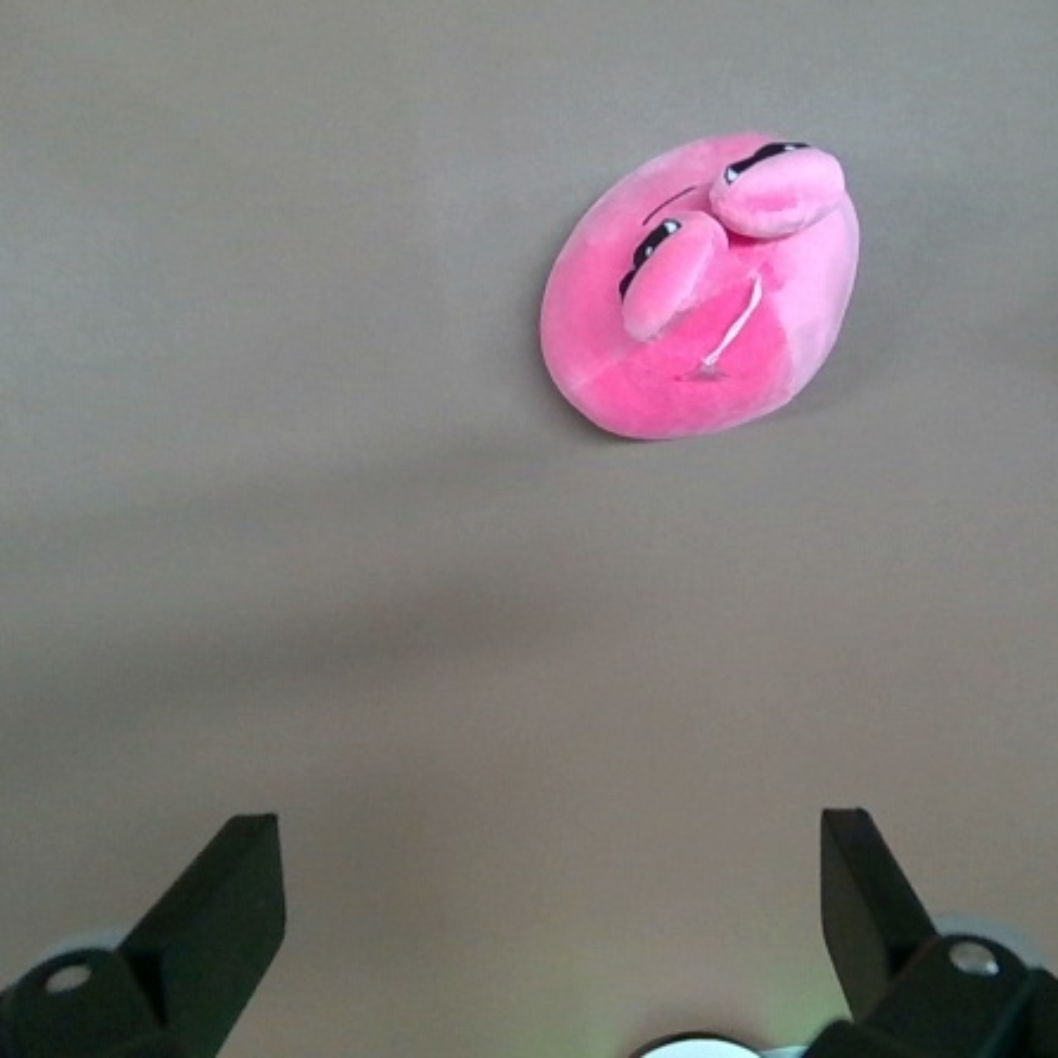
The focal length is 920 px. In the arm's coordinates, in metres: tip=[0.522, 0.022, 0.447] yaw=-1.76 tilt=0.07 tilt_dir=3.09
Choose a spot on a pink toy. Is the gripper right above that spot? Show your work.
Pink toy: at (698, 285)
Going straight down, the gripper lands at: (583, 457)
Gap right in the image ≈ 0.058 m
Gap up in the image ≈ 0.104 m
Image right, in the arm's axes = (cos(yaw), sin(yaw)) = (cos(-1.76), sin(-1.76)) = (-0.188, -0.982)
Image up, in the arm's axes = (-sin(yaw), cos(yaw)) = (0.982, -0.188)
Move = gap right × image right + gap up × image up = 0.058 × (-0.188, -0.982) + 0.104 × (0.982, -0.188) = (0.091, -0.077) m
New position = tip + move = (0.522, 0.022) + (0.091, -0.077) = (0.613, -0.055) m
Distance to move = √(0.091² + (-0.077)²) = 0.119 m
Lined up (within 0.02 m)? 0.119 ≥ 0.02, so no
